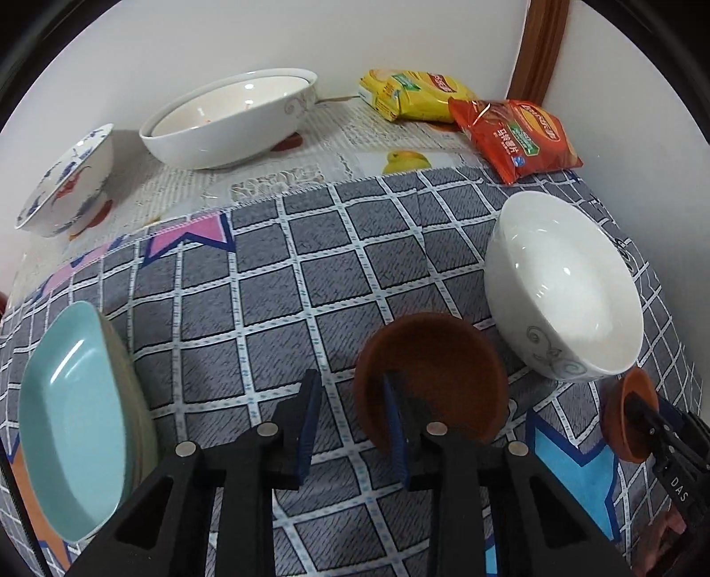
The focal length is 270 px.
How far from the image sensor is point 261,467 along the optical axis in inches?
2.41

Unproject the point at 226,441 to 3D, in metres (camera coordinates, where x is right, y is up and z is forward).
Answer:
(-0.063, -0.067, 0.116)

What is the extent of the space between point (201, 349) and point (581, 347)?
0.249 m

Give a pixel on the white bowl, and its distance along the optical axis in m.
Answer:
(564, 289), 0.148 m

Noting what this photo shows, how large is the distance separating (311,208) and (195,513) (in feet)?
0.631

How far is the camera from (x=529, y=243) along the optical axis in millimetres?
146

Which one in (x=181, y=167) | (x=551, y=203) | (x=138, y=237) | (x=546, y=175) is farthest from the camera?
(x=546, y=175)

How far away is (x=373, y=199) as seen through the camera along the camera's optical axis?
0.642 ft

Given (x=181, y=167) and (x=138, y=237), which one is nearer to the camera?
(x=138, y=237)

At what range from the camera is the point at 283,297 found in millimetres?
159

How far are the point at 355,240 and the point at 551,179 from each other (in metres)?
0.287

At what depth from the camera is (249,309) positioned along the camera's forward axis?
155 mm

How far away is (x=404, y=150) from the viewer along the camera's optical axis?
23.6 centimetres

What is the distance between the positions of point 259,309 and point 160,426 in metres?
0.092

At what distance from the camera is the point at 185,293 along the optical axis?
6.20 inches

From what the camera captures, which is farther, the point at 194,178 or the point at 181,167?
the point at 194,178

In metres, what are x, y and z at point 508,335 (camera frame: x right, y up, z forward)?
(0.081, -0.013, 0.122)

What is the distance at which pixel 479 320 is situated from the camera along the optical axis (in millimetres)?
156
